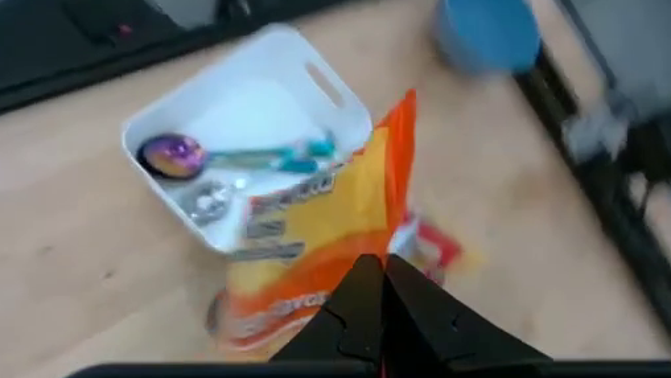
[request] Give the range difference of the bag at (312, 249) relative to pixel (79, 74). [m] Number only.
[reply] -0.272
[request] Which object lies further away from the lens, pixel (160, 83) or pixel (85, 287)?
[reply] pixel (160, 83)
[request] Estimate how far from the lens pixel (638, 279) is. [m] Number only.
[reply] 0.628
